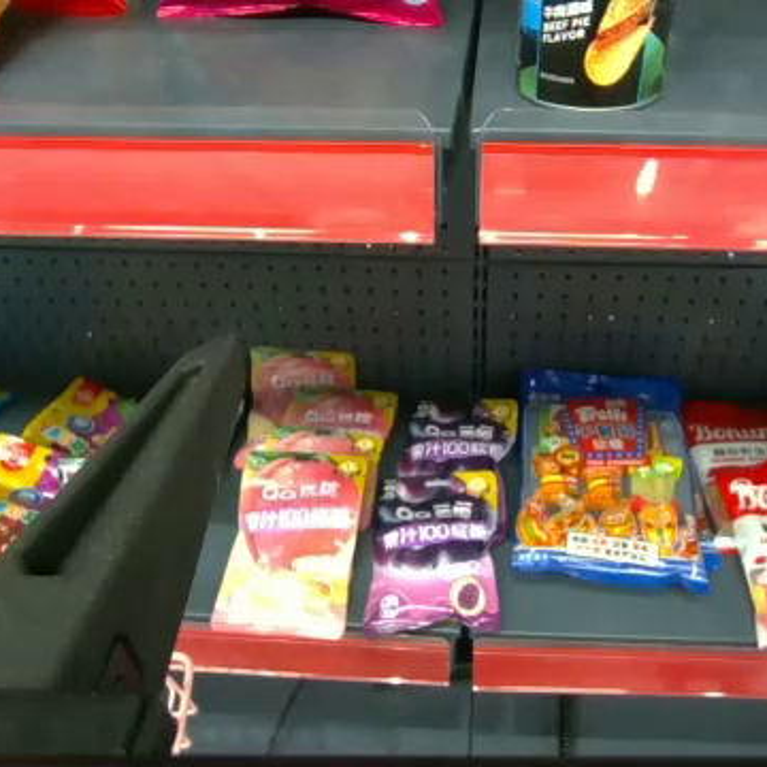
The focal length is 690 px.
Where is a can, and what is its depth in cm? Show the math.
Position in the image: (591, 41)
Edge pixels: (518, 54), (665, 54)
Span in pixels = 665 − 518 = 147 px
Actual span ≈ 6.1 cm
Depth = focal length × actual span / span in pixels = 690 × 6.1 / 147 = 28.6 cm
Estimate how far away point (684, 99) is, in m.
0.29
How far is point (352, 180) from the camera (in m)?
0.27
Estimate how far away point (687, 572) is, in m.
0.56
